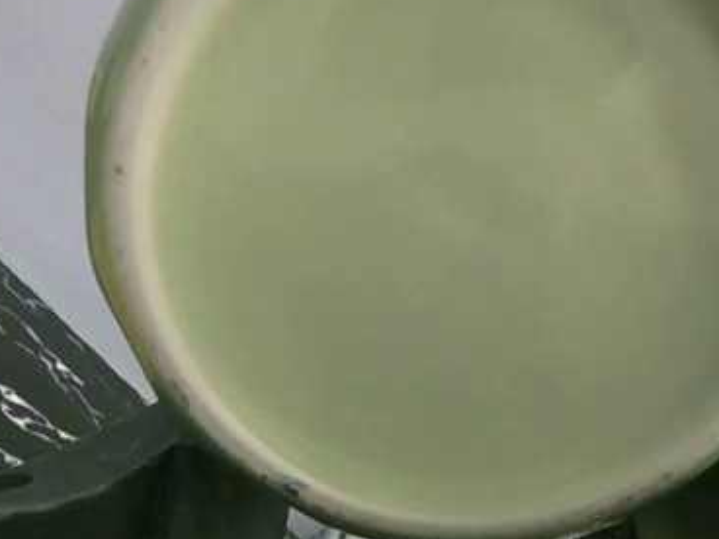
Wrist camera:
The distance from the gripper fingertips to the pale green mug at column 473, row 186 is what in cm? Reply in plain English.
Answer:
From the end effector fingertips to the pale green mug at column 473, row 186 it is 7.7 cm.
